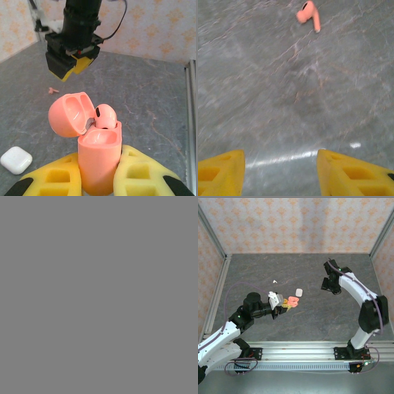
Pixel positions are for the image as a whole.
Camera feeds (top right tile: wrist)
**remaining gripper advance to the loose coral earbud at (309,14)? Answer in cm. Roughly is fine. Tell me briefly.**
12 cm along the approach axis.

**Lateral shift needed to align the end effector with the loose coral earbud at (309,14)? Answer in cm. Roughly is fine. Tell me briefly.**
3 cm to the right, approximately.

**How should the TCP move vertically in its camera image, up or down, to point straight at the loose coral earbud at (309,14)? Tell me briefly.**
Needs to go up.

